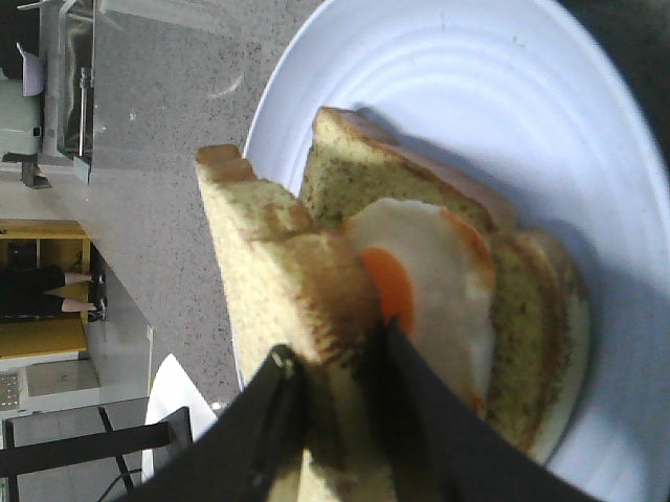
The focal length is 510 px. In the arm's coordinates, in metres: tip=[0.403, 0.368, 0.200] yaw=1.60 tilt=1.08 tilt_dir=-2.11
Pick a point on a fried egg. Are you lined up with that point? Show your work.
Fried egg: pixel (419, 288)
Where the gripper would land if lowered vertically: (485, 365)
Gap right in the image ≈ -0.009 m
Gap up in the image ≈ 0.021 m
Image right, in the arm's axes = (cos(yaw), sin(yaw)) = (cos(1.60), sin(1.60)) = (-0.029, 1.000)
Image up, in the arm's axes = (-sin(yaw), cos(yaw)) = (-1.000, -0.029)
Move = gap right × image right + gap up × image up = -0.009 × (-0.029, 1.000) + 0.021 × (-1.000, -0.029) = (-0.021, -0.010) m
New position = tip + move = (0.403, 0.368) + (-0.021, -0.010) = (0.382, 0.358) m
Length of the move = √((-0.021)² + (-0.010)²) = 0.023 m
Lined up (within 0.02 m)? 0.023 ≥ 0.02, so no
